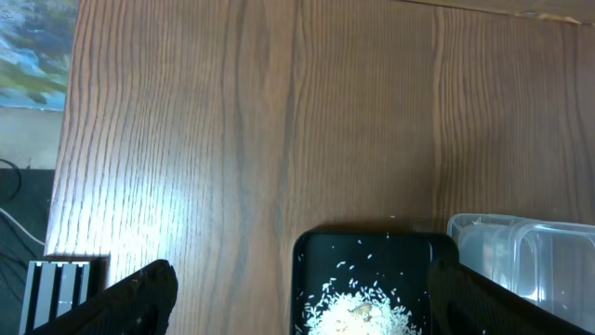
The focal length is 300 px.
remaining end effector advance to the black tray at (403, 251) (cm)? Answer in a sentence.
In the pointing direction, the distance still to close between the jaws and the black tray is 21.8cm.

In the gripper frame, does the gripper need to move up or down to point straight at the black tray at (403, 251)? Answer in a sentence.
For pointing at the black tray at (403, 251), the required vertical shift in the end effector's frame is down.

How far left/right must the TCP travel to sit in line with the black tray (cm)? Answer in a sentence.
Centering the tool tip on the black tray calls for a sideways translation of 12.9cm right.

